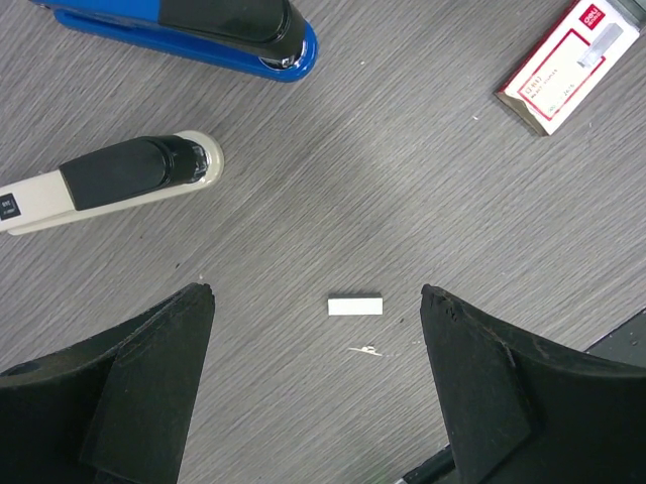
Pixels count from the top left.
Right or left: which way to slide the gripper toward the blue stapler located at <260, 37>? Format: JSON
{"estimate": "left"}
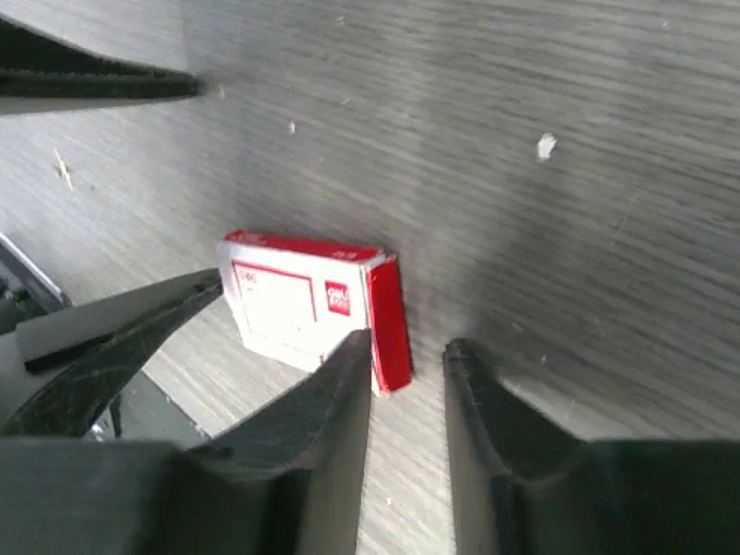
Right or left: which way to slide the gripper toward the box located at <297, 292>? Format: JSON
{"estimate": "left"}
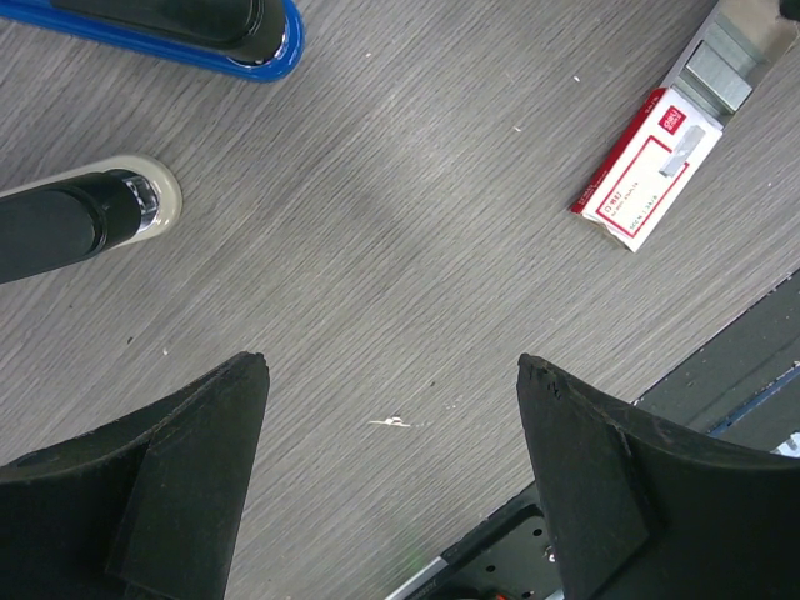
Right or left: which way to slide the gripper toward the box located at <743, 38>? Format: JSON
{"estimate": "right"}
